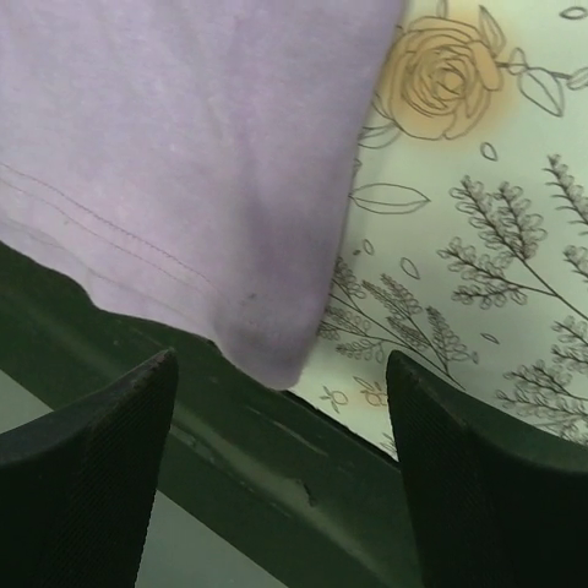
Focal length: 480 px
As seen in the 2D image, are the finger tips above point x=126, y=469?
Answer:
Yep
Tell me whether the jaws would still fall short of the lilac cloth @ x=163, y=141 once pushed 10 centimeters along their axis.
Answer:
Nope
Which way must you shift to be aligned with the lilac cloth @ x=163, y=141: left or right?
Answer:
Left
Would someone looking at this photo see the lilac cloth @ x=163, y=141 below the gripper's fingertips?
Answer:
Nope
